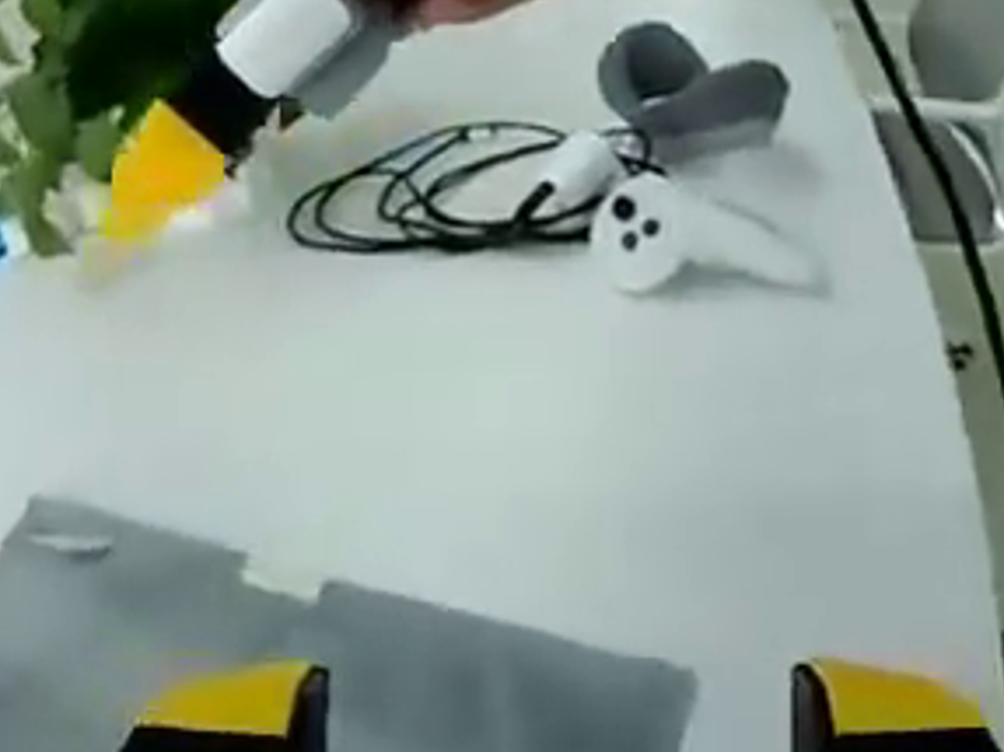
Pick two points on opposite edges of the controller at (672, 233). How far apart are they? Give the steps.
Real size ≈ 10.4 cm
Endpoints: (592, 235), (774, 231)
Size in the image = √((774 − 592)² + (235 − 231)²) = 182 px
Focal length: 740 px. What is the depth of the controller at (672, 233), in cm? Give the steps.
Depth = focal length × real size ÷ size in the image = 740 × 10.4 ÷ 182 = 42.3 cm
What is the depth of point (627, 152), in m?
0.546
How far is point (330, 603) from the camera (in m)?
0.263
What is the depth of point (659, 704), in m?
0.221
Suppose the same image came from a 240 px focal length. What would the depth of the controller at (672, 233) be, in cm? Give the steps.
Depth = focal length × real size ÷ size in the image = 240 × 10.4 ÷ 182 = 13.7 cm
